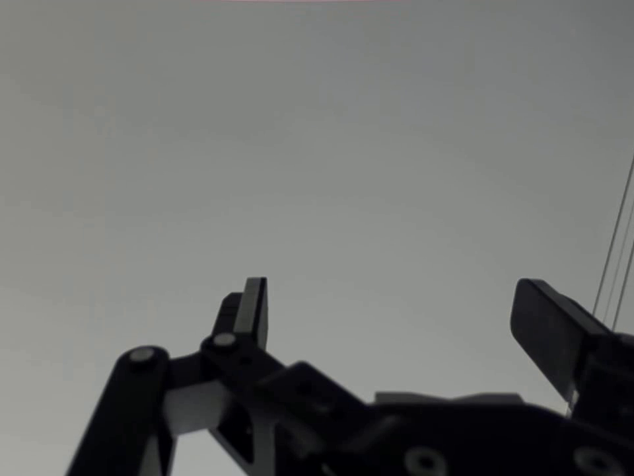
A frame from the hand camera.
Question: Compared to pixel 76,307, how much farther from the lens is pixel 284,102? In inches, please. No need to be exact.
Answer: Approximately 3in.

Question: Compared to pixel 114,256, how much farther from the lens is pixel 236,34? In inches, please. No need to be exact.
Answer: Approximately 2in.

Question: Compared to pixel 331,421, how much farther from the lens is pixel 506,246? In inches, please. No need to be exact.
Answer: Approximately 16in.

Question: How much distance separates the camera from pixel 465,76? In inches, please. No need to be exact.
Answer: Its depth is about 18in.

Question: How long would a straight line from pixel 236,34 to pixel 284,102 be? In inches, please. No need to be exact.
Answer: Close to 2in.

